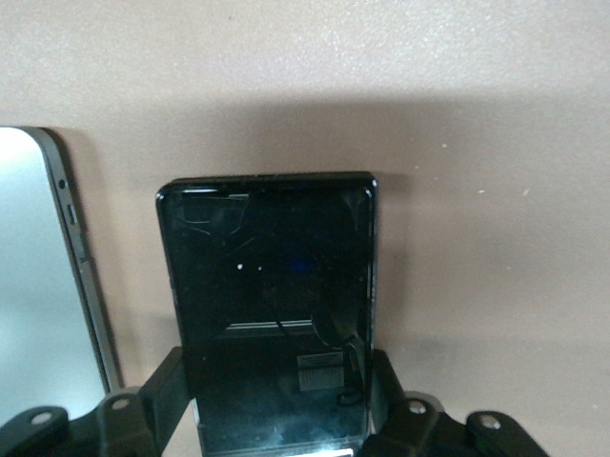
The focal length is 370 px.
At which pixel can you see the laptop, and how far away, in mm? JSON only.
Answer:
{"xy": [38, 287], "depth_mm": 155}

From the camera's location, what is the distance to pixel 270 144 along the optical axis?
12.4 cm

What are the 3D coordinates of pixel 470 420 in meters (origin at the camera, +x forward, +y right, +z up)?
(0.102, 0.045, -0.053)

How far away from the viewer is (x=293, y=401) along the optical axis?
140mm

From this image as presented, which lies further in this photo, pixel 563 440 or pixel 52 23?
pixel 563 440

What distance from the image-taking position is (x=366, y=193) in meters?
0.110

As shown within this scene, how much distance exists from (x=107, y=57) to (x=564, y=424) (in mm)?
216

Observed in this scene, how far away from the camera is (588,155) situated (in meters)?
0.109

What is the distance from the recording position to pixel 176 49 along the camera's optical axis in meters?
0.119

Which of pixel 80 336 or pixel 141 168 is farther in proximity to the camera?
pixel 80 336

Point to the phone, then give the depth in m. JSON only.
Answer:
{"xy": [272, 305], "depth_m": 0.125}

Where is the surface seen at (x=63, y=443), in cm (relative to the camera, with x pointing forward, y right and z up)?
(10.0, -6.7, -5.8)

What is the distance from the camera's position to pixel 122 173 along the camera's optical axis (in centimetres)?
13.8

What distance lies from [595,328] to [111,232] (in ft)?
0.601

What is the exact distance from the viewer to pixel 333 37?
11.0cm

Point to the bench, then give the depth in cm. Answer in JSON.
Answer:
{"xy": [477, 143], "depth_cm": 11.3}

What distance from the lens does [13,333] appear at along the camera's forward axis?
0.548 ft

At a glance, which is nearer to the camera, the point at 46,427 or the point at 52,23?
the point at 46,427

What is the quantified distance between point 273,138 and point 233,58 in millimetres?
28
